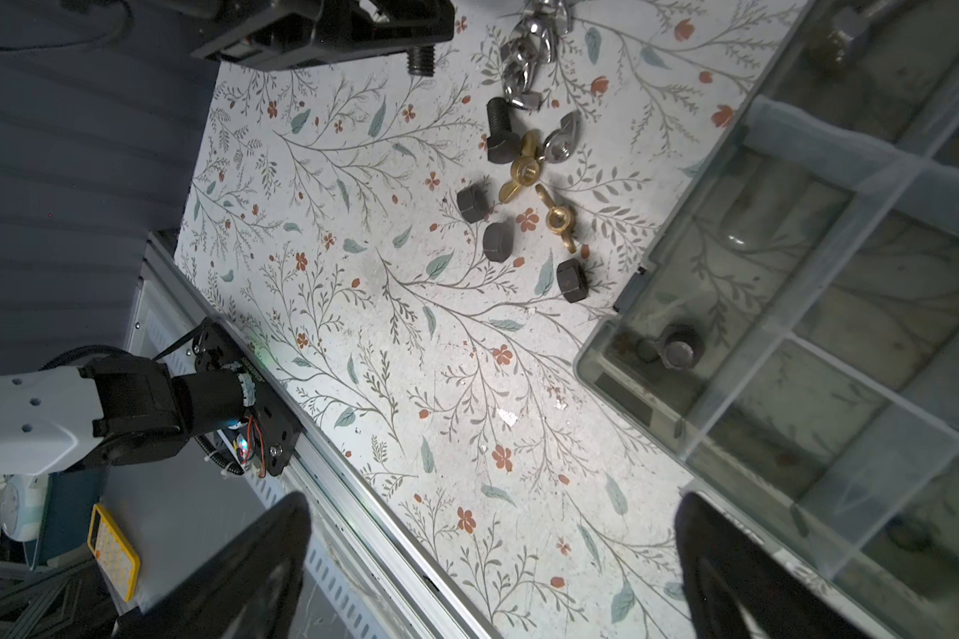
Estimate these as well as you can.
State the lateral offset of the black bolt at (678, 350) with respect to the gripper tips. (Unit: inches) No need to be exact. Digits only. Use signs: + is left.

-4

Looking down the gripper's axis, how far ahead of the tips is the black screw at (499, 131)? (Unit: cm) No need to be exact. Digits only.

22

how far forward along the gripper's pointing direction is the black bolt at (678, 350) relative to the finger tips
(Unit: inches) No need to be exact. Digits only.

4

